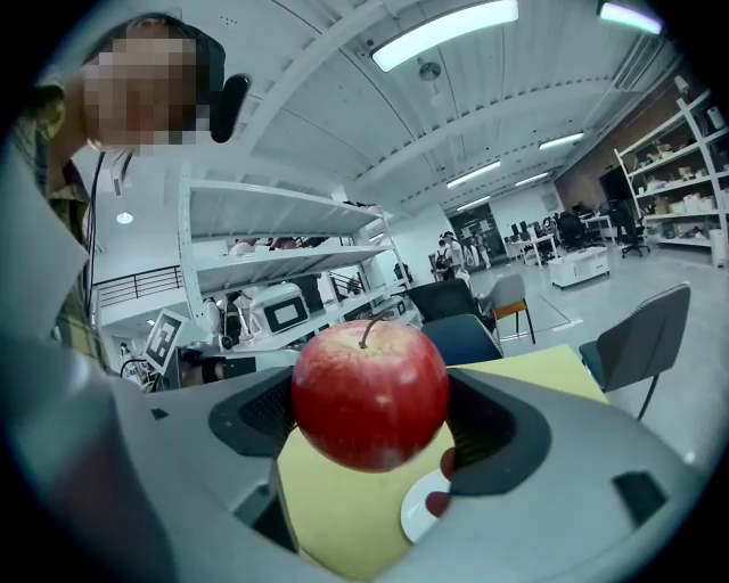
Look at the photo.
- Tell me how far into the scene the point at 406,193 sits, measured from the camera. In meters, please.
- 3.985 m.
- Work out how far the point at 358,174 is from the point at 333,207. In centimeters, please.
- Roughly 179.2 cm.
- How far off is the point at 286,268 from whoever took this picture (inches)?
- 50.4 in or so.
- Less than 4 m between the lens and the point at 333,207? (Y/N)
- Y
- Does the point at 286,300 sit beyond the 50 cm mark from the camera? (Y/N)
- Y
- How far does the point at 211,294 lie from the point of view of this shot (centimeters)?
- About 95.7 cm from the camera.
